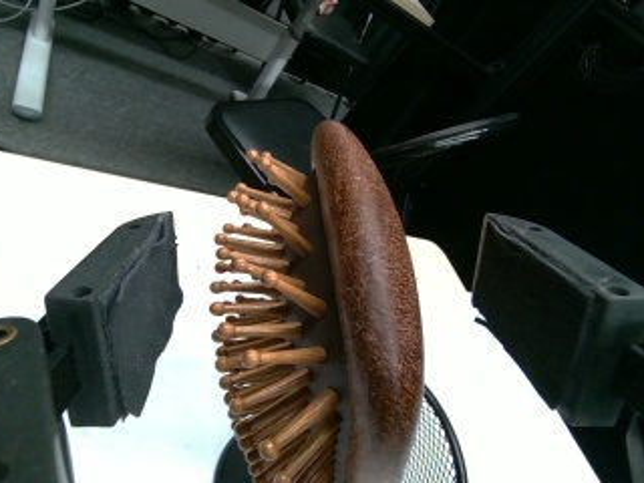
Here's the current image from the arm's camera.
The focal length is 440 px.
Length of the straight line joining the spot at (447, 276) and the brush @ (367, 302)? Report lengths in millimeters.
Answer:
Close to 498 mm.
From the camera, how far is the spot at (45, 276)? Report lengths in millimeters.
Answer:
I'd say 244 mm.
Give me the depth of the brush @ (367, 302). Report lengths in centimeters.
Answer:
The brush @ (367, 302) sits about 6.8 cm away.
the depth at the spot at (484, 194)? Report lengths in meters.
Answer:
Close to 1.340 m.
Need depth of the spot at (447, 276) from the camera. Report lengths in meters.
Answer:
The camera is 0.543 m from the spot at (447, 276).
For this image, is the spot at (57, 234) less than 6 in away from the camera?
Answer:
No
